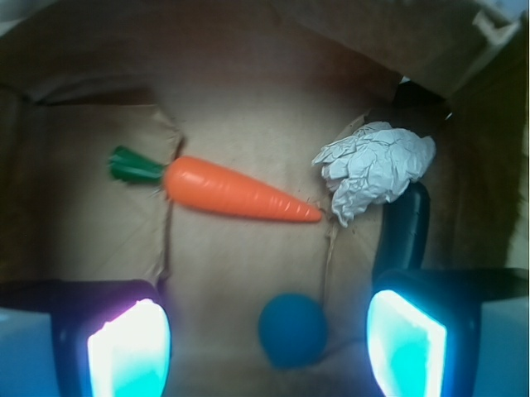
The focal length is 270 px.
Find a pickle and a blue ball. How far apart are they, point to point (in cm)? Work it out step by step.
Pickle: pixel (402, 227), depth ≈ 15.8 cm
Blue ball: pixel (291, 328), depth ≈ 14.4 cm
Offset across the image ≈ 8.6 cm
Depth offset = 15.8 - 14.4 = 1.4 cm
Distance = sqrt(offset across the image^2 + depth offset^2) = sqrt(8.6^2 + 1.4^2) = 8.7 cm
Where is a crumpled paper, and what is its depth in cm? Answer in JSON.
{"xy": [373, 165], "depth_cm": 12.7}
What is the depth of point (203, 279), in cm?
16.8
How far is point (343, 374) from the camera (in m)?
0.165
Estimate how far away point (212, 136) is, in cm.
17.2
